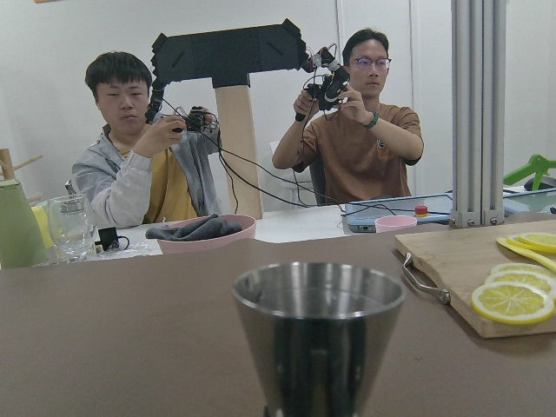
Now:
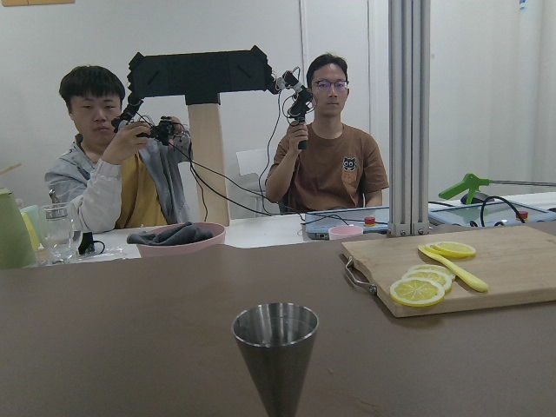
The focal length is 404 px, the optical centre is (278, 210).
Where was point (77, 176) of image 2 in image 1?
[105, 168]
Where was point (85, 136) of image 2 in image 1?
[113, 126]
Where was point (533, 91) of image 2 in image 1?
out of view
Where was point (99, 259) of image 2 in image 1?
[118, 256]
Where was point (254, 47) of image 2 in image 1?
[286, 20]
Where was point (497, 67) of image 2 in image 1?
[555, 39]
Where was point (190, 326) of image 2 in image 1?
[206, 344]
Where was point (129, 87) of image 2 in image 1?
[154, 71]
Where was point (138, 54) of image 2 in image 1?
[161, 35]
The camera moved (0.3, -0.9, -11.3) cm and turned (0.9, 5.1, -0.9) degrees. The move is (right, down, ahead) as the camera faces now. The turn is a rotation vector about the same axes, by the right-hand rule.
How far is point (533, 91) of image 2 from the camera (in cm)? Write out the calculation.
In image 1: out of view, so can't triangulate
Depth by eye ≈ 236.6 cm
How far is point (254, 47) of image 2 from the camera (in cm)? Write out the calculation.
In image 1: (286, 20)
Lens distortion: small
Corrected for the turn = (286, 20) rotated by (-0.9, -5.1, 0.9) degrees = (253, 27)
Disparity in y = 27 - 47 = -20 px
Pixels from centre = 27 - 210 = -183 px
Depth = (focal length × move down - pixels from centre × move ahead) / disparity = (404 × (-0.9) - (-183) × (-11.3)) / (-20) = (-363.6 - 2067.9) / (-20) = -2431.5 / (-20) = 121.6 cm
